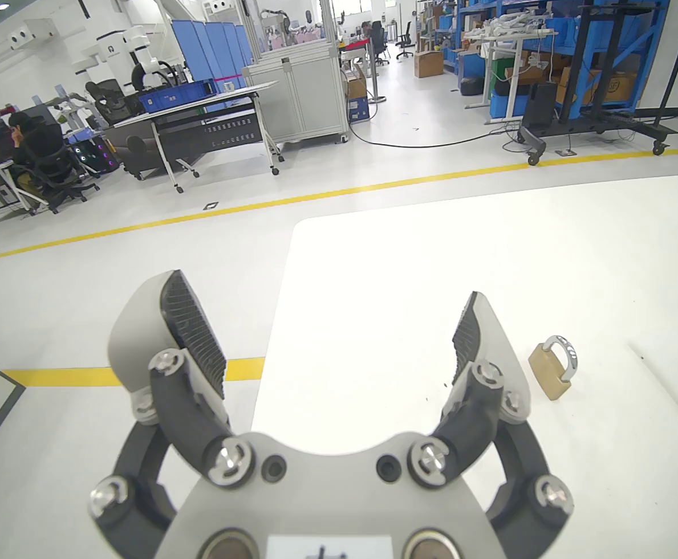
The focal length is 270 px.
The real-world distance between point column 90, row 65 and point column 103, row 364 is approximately 4325 mm.
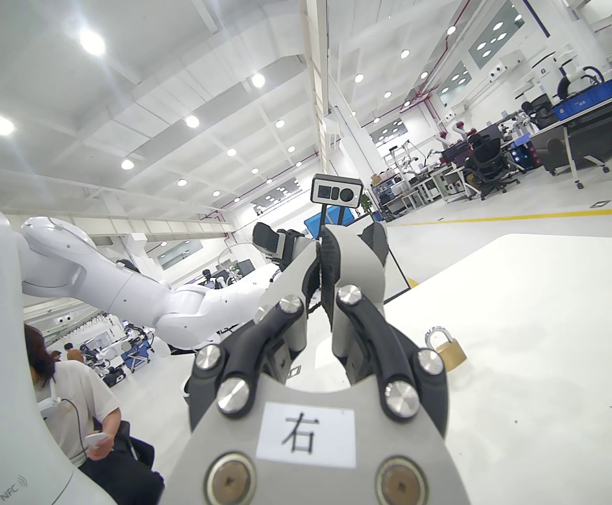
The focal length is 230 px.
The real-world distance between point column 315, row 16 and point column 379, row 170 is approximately 3469 mm.
